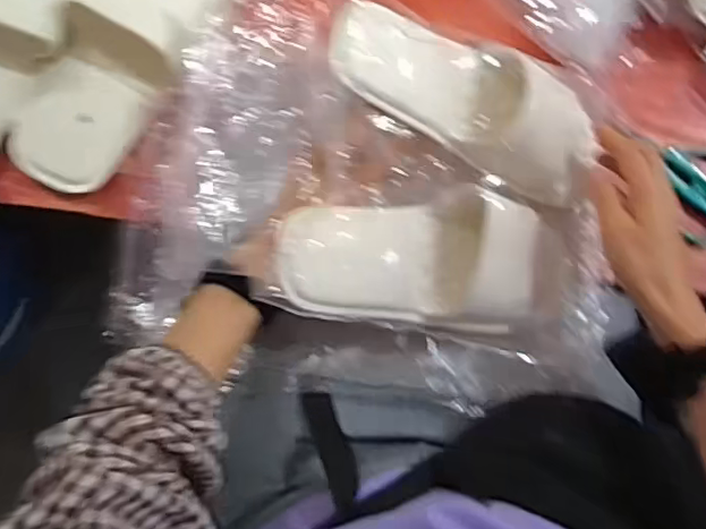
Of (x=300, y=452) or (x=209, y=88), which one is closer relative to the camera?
(x=209, y=88)

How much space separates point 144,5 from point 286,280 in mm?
280

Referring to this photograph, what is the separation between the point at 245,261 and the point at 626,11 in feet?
1.335

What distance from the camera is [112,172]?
559 millimetres

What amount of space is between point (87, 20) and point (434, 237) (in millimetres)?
351

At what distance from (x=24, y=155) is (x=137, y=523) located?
1.144ft

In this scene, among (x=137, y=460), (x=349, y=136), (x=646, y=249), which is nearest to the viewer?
(x=137, y=460)

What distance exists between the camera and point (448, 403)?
528mm

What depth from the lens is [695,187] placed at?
0.563 metres

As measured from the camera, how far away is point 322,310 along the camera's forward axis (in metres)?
0.469

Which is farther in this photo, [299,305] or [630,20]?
[630,20]

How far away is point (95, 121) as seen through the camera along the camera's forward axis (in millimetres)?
551

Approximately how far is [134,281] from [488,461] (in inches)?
13.14

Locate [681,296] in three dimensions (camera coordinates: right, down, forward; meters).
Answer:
(0.227, 0.021, 0.440)

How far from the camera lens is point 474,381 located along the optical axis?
535mm

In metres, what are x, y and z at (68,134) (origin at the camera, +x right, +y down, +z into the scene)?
(-0.252, -0.116, 0.550)

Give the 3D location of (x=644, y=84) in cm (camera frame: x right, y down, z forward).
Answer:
(26.9, -16.8, 57.1)

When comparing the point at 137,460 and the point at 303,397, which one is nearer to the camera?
the point at 137,460

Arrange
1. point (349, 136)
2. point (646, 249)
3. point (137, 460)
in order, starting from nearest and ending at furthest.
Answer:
point (137, 460) < point (646, 249) < point (349, 136)

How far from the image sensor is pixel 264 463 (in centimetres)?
50.7

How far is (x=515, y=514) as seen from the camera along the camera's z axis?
1.425 feet

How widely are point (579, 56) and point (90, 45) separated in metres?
0.438

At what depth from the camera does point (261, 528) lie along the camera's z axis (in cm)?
48.9
